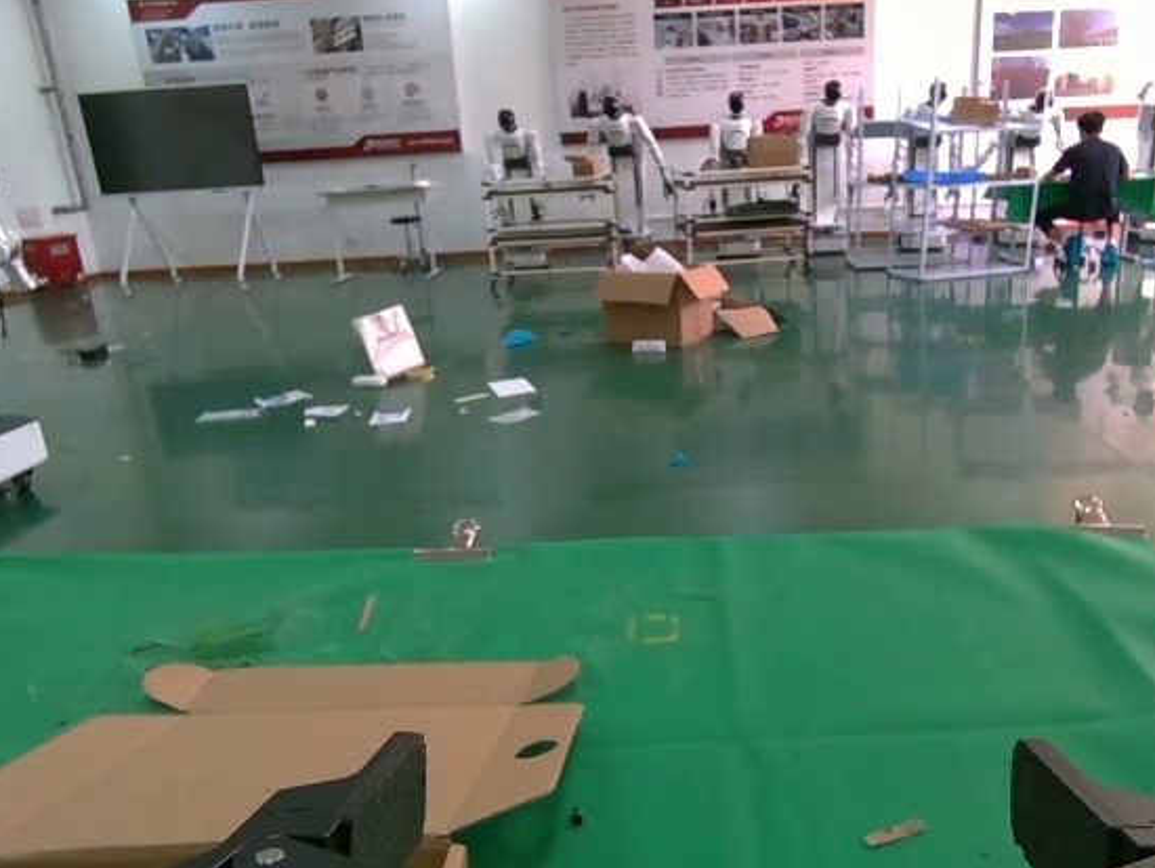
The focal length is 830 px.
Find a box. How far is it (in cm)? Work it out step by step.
Position in the image: (649, 305)
Opposite edges: (604, 310), (713, 305)
Span in pixels = √((713 − 604)² + (310 − 305)²) = 109 px
Real span ≈ 58.5 cm
Depth = focal length × real span ÷ span in pixels = 830 × 58.5 ÷ 109 = 445.5 cm
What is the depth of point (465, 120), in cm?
633.9
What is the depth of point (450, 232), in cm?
666.4
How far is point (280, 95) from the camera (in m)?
6.150
